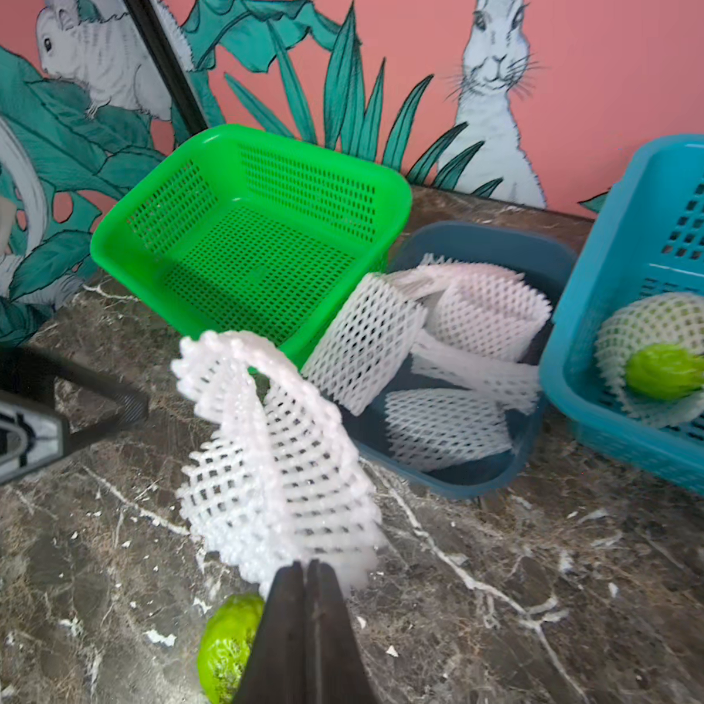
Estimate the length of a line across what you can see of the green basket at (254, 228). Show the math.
Actual size ~ 26.0 cm
Edge pixels: (174, 327), (322, 148)
Apparent size = sqrt((322 - 174)**2 + (327 - 148)**2) = 232 px
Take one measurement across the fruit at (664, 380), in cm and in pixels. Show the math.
Actual size ~ 4.0 cm
Edge pixels: (659, 400), (675, 344)
Apparent size = sqrt((675 - 659)**2 + (400 - 344)**2) = 58 px
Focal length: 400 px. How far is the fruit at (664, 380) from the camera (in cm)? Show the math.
Distance = focal length * actual size / apparent size = 400 * 4.0 / 58 = 27.6 cm
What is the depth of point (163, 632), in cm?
35.0
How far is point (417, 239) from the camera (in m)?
0.406
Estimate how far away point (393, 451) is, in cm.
35.6
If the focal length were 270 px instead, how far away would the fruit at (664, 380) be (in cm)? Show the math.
Distance = focal length * actual size / apparent size = 270 * 4.0 / 58 = 18.6 cm
